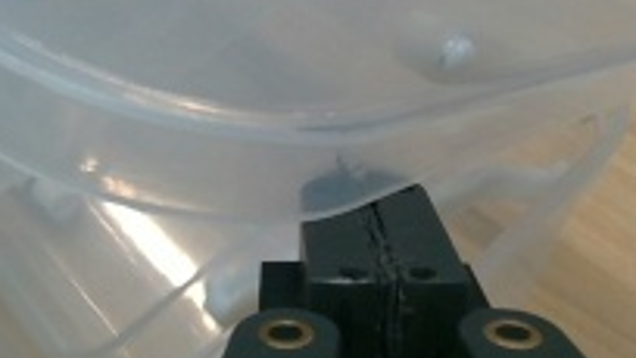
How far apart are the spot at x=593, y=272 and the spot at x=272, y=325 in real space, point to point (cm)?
about 23.3 centimeters
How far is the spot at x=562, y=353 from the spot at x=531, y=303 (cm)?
about 21.0 centimeters
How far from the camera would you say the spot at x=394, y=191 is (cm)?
about 12.2 centimeters
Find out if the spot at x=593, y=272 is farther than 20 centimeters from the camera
yes
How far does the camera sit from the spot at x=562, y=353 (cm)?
about 7.0 centimeters
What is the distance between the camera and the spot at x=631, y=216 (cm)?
about 29.2 centimeters
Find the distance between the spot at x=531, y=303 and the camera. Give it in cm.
about 26.9 centimeters
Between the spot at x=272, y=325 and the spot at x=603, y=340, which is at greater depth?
the spot at x=603, y=340
